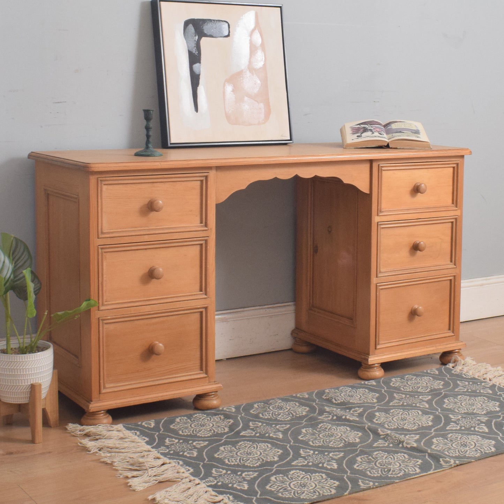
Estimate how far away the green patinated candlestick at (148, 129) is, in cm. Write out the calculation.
Edges: (148, 109), (148, 156)
Physical size ≈ 14.4 cm
Apparent size = 156 - 109 = 47 px
Focal length ≈ 730 px
Distance = focal length * physical size / apparent size = 730 * 14.4 / 47 = 223.7 cm
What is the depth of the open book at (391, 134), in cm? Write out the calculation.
Edges: (341, 134), (426, 134)
Physical size ≈ 30.4 cm
Apparent size = 426 - 341 = 85 px
Distance = focal length * physical size / apparent size = 730 * 30.4 / 85 = 261.1 cm
